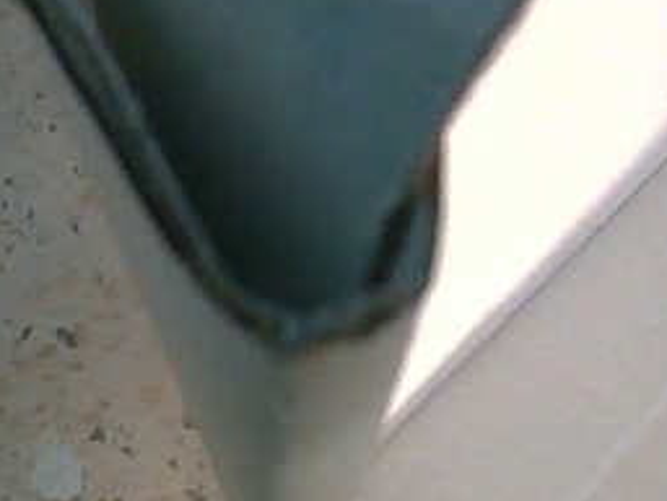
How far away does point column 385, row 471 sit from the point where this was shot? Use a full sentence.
From the lens, point column 385, row 471 is about 158 millimetres away.
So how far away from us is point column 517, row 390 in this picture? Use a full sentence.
The camera is separated from point column 517, row 390 by 164 millimetres.
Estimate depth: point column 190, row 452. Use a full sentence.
Relative to the camera, point column 190, row 452 sits at a depth of 150 millimetres.
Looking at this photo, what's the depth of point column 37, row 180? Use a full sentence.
Measured from the camera, point column 37, row 180 is 150 millimetres away.
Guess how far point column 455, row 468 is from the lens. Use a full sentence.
From the viewpoint of this photo, point column 455, row 468 is 160 millimetres away.
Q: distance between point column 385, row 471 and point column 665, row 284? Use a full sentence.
A straight line from point column 385, row 471 to point column 665, row 284 would be 57 millimetres long.
